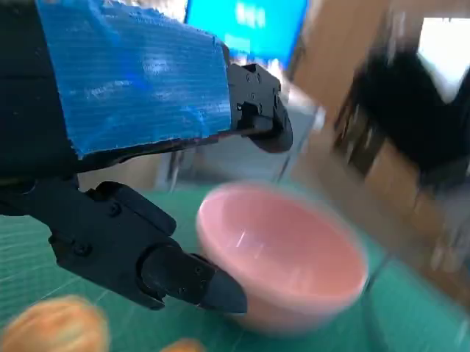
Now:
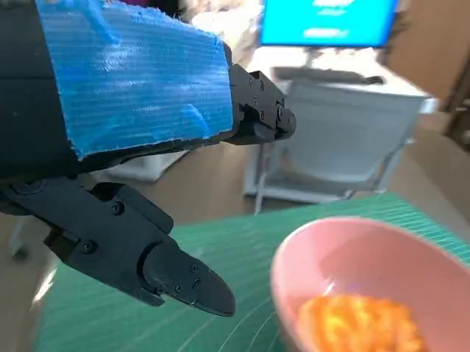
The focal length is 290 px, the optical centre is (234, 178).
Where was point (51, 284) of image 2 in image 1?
out of view
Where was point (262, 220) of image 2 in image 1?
[182, 190]
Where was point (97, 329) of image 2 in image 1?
[19, 278]
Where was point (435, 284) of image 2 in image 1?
[314, 228]
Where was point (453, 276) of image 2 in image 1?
[325, 220]
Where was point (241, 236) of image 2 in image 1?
[162, 202]
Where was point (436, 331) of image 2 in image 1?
[313, 259]
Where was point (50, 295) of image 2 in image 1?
out of view
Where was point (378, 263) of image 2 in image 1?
[276, 217]
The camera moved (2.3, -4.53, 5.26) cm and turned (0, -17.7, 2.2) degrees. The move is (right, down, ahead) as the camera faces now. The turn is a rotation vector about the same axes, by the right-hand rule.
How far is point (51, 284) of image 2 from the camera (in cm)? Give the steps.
Match in image 1: out of view, so can't triangulate
Depth by eye ~ 33.2 cm
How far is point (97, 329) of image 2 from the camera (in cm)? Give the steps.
Match in image 1: (19, 278)
Lens distortion: small
With the camera's turn undone = (19, 278) rotated by (0, 17.7, -2.2) degrees = (138, 268)
Parallax in y = 268 - 329 = -61 px
Pixels from centre = 268 - 178 = 90 px
Depth = (focal length * move down - pixels from centre * move ahead) / parallax = (290 * (-4.53) - 90 * 5.26) / (-61) = (-1313.7 - 473.4) / (-61) = -1787.1 / (-61) = 29.3 cm
